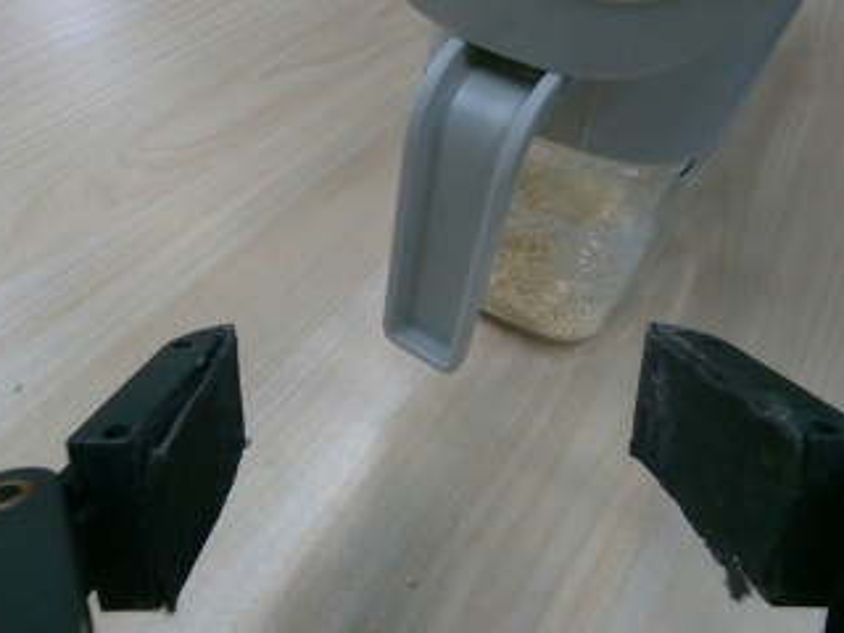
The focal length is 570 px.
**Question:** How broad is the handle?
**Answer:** My estimate is 0.022 metres.

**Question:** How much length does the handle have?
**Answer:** I make the handle about 0.067 metres.

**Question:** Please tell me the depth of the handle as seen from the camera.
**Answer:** It's about 0.102 metres away.

